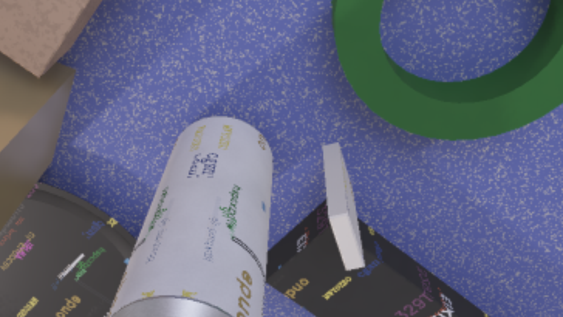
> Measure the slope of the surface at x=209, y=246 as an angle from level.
90 deg
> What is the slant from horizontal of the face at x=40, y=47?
0 deg
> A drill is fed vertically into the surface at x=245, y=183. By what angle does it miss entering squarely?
90 deg
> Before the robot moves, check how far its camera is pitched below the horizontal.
59 deg
